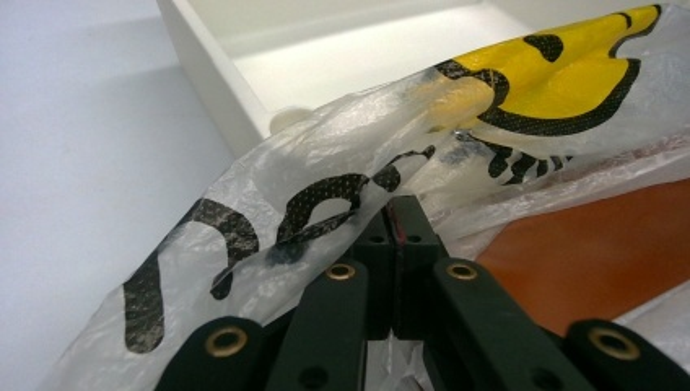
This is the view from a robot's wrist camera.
Input: Report the depth value at the spot at (311, 25). In centimetres, please. Number only.
Output: 26.5
Input: Measure the spot at (129, 150) to the spot at (474, 31), straight line. In centimetres, please. Number only.
Output: 27.0
Input: What is the Euclidean distance between the spot at (375, 44) and the spot at (83, 274)? In centimetres, please. Number only.
Output: 22.9
Input: What depth would a depth sensor at the camera report for the spot at (375, 44)? In centimetres, please. Number only.
Output: 26.3
Input: Camera-to-spot at (287, 93) range? In centimetres, please. Number only.
Output: 21.9
